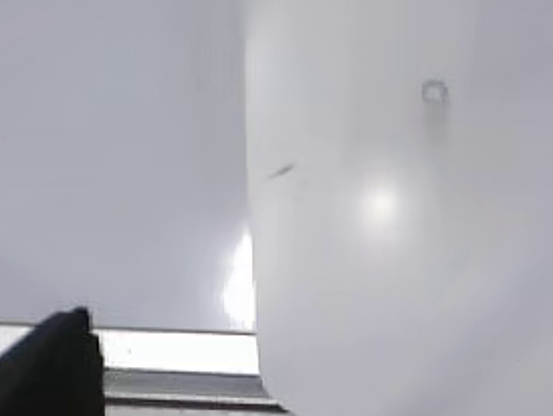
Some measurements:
**Question:** Find the depth of the spot at pixel [37, 217]. (Unit: inches) A rough figure will do. Tell me briefly.
**Answer:** 9 in from the camera.

**Question:** Say whether the spot at pixel [180, 396] sits closer to the lens than the eraser located at [451, 79] does. Reply YES or NO.
**Answer:** NO

**Question:** how far away is the spot at pixel [352, 334] from the camera in this shot
(Unit: inches) A rough figure will do. Tell me briefly.
**Answer:** Roughly 7 in from the viewpoint.

**Question:** Roughly how far is the eraser located at [451, 79] from the spot at pixel [352, 334] in the actual scene in inches? A rough figure will do. Tell me briefly.
**Answer:** About 2 in, straight-line.

**Question:** Length of the straight line joining the spot at pixel [247, 293] and the spot at pixel [180, 396] in inches? A rough figure will do. Tell me briefly.
**Answer:** About 1 in apart.

